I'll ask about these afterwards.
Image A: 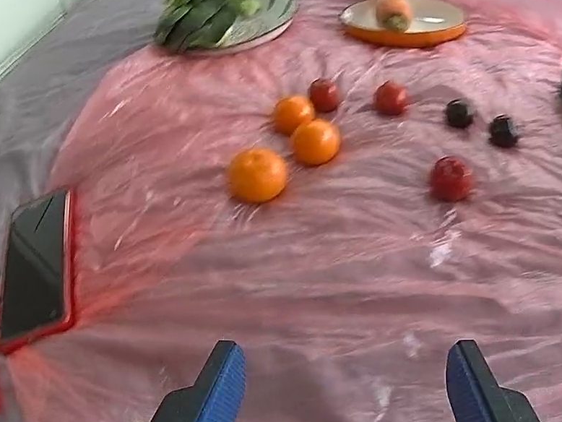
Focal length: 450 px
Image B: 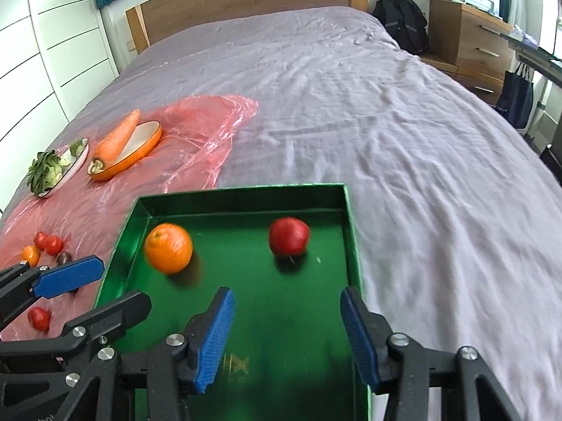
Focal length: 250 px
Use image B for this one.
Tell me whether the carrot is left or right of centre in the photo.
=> Left
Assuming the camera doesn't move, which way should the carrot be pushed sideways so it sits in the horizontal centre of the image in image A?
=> Left
